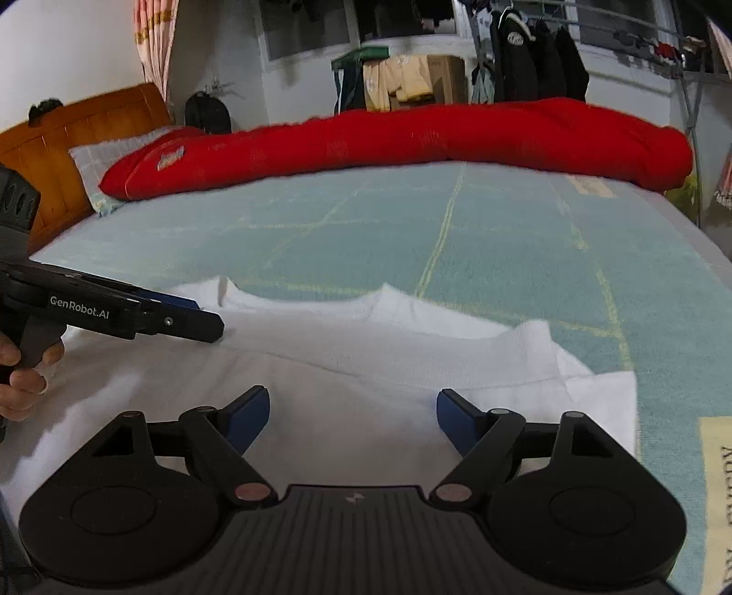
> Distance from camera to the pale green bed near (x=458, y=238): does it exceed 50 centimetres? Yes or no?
no
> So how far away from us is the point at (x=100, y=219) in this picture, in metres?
~0.874 metres
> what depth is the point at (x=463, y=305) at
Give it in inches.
~9.0 inches
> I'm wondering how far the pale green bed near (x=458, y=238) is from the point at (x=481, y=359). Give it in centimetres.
~18.5 centimetres
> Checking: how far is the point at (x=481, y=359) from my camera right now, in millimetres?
~165 millimetres
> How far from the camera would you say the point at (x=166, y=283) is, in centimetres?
~33.2 centimetres
